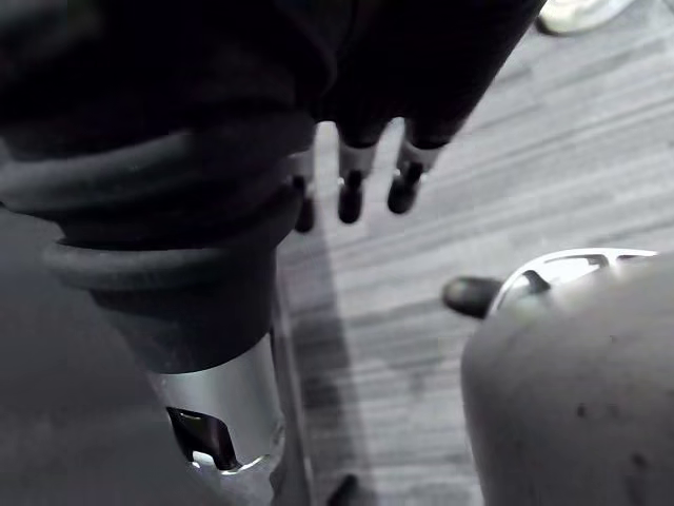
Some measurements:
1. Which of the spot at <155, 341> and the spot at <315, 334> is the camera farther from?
the spot at <315, 334>
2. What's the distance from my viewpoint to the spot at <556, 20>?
around 52.4cm
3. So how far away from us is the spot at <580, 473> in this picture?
around 7.7cm
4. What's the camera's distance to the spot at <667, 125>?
around 46.7cm
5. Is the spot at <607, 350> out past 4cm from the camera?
yes
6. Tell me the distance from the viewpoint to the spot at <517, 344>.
around 7.8cm
